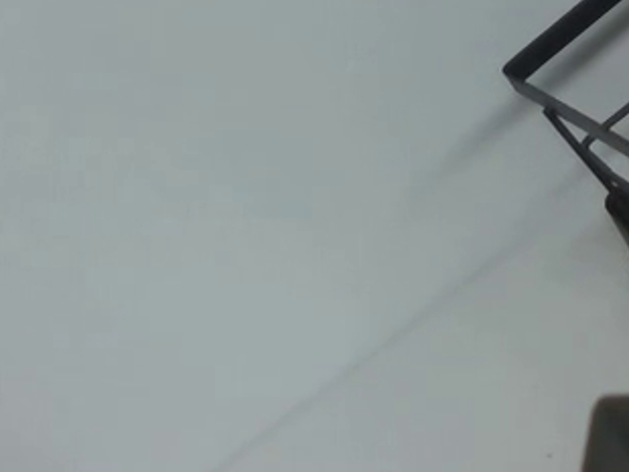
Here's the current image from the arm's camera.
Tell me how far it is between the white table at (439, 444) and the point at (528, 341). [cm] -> Around 6.5 cm.
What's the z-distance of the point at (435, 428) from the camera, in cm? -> 58.9 cm from the camera.
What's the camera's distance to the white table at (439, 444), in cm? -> The camera is 58.0 cm from the white table at (439, 444).
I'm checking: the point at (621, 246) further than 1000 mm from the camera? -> no
